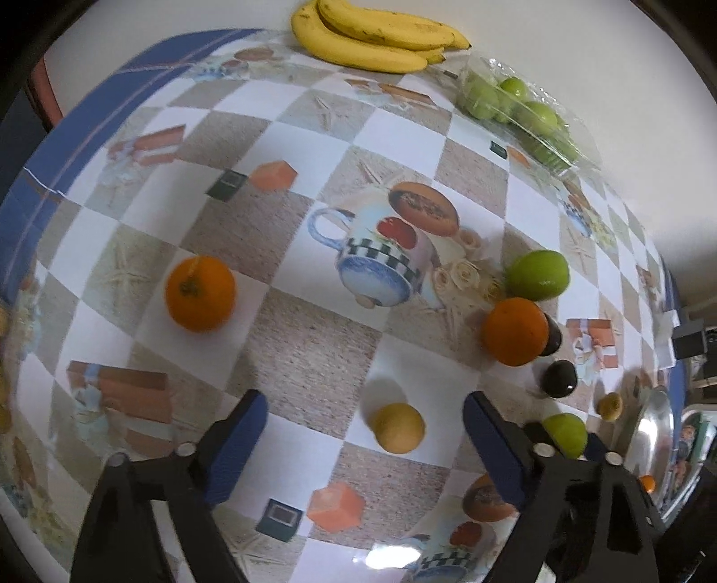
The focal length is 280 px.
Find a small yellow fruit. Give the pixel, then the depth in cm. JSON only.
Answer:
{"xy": [398, 427], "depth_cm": 11.8}

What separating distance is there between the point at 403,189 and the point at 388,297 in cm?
8.0

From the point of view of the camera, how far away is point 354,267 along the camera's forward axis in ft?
0.504

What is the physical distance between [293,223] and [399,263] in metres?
0.067

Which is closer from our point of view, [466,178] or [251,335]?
[251,335]

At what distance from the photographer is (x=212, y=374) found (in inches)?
4.90

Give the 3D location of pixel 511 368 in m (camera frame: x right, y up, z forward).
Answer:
(0.097, -0.035, 0.160)

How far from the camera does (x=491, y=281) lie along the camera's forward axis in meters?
0.172

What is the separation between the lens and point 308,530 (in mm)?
112

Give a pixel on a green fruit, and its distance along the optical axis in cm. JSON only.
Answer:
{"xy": [537, 275], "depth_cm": 14.7}

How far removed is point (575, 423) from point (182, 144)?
34.7 centimetres

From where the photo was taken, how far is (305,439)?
127 millimetres

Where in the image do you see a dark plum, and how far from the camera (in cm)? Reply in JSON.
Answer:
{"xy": [559, 379], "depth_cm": 14.8}

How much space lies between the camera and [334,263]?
15.2 centimetres

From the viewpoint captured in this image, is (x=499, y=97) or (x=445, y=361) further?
(x=499, y=97)

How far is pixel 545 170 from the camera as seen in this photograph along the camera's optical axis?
9.00 inches

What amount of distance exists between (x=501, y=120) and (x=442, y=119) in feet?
0.272

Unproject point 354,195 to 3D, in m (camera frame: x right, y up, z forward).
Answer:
(-0.006, 0.077, 0.165)

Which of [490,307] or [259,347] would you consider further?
[490,307]

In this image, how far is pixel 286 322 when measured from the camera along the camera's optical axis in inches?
5.48

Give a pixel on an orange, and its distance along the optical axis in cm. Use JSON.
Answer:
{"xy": [200, 294], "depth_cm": 10.4}
